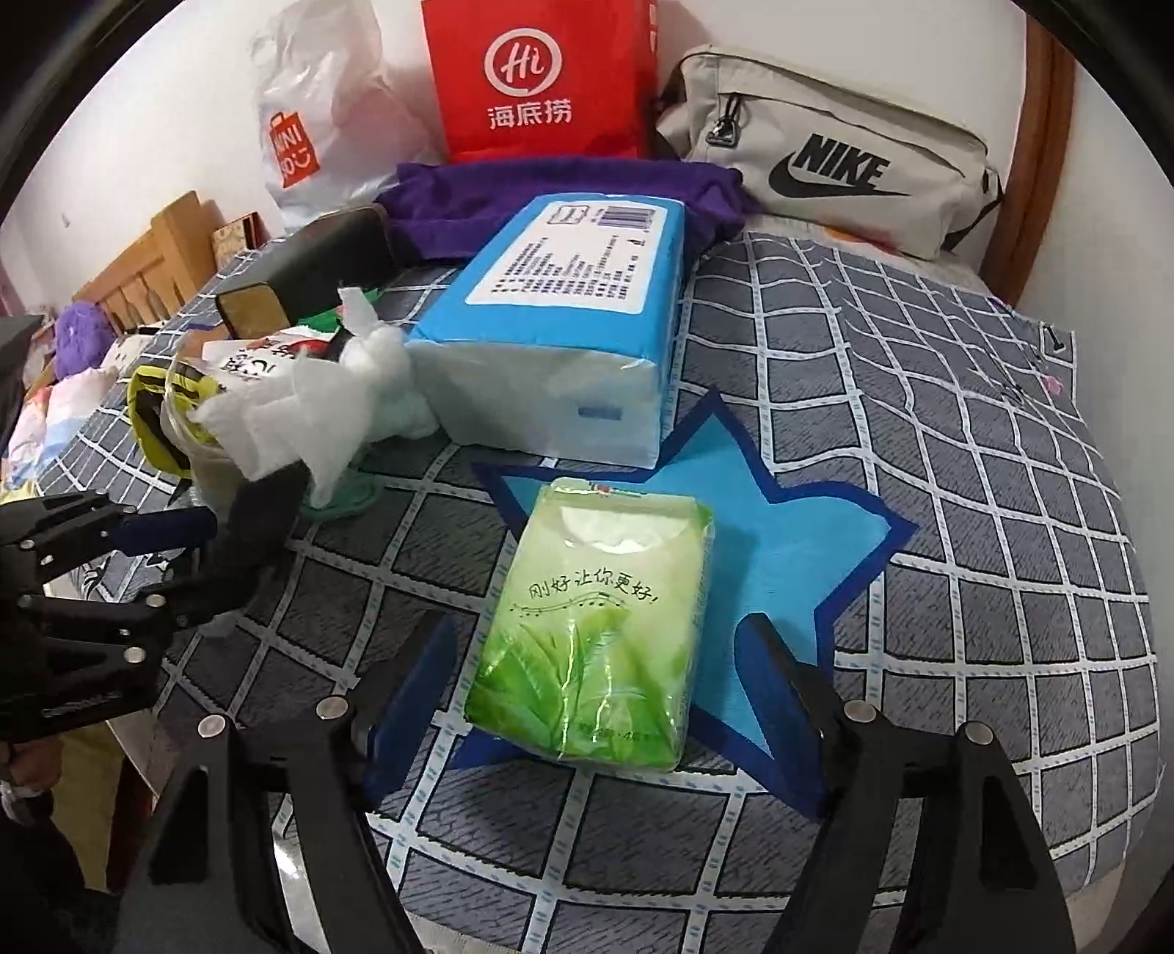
Input: How far should the jaws open to grab the green tissue pack @ [588, 654] (centimeters)? Leave out the unit.
Output: 4.8
Input: depth from camera for the blue tissue pack @ [544, 352]
(Unit: centimeters) Leave out the unit.
Output: 13.4
Input: Give an estimate of the distance between the green tissue pack @ [588, 654] and the blue tissue pack @ [544, 352]. (Unit: centimeters) Leave out the unit.
Output: 8.9
Input: Can you tell how far the green tissue pack @ [588, 654] is from the camera (centimeters)? Leave out the unit.
Output: 9.6
